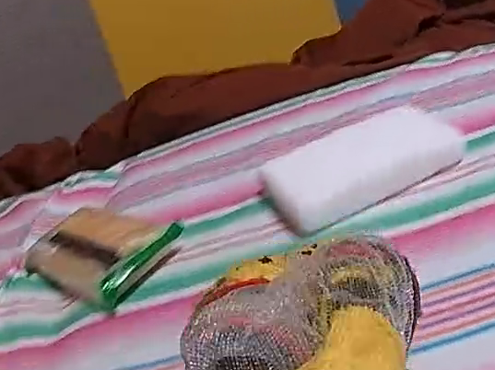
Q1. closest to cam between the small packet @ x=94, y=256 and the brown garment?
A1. the small packet

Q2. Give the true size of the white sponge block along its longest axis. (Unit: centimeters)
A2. approx. 9.9 cm

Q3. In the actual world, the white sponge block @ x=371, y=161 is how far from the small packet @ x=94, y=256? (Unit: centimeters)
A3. approx. 14.6 cm

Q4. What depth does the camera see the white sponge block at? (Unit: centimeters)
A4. approx. 27.4 cm

